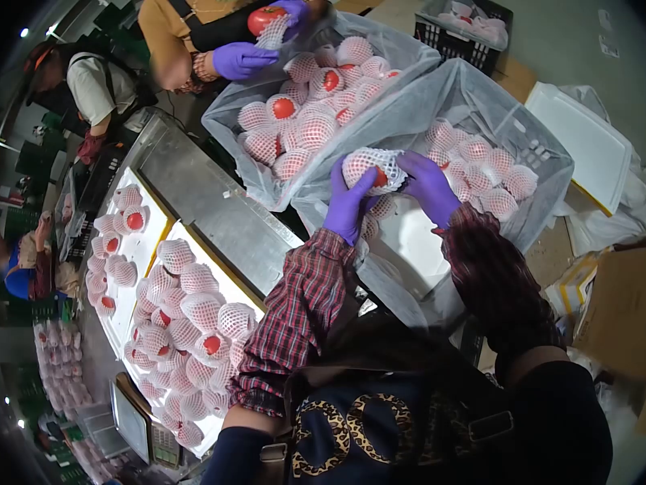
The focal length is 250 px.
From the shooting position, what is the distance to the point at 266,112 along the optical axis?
559 millimetres

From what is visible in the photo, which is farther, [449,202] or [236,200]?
[236,200]

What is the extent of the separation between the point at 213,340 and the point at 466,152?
75.7cm

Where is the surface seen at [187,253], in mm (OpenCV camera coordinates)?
(-346, 27, 565)

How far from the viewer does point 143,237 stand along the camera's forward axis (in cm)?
66.3

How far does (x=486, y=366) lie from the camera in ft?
0.601

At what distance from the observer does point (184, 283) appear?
496 mm

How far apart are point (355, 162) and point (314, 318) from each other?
231mm

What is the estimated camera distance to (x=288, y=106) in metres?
0.551

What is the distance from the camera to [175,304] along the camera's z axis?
1.673 feet

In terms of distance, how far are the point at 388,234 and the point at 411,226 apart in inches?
2.65

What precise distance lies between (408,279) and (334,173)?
356 millimetres

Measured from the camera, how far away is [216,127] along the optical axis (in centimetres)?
49.3

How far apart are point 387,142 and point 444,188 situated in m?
0.197

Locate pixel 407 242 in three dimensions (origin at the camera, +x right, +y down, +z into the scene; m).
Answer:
(0.218, -0.001, 0.619)

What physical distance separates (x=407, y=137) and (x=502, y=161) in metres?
0.249

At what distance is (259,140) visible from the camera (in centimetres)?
50.8

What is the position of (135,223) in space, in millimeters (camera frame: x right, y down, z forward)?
(-614, -65, 637)

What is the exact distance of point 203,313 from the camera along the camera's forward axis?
47.8 cm
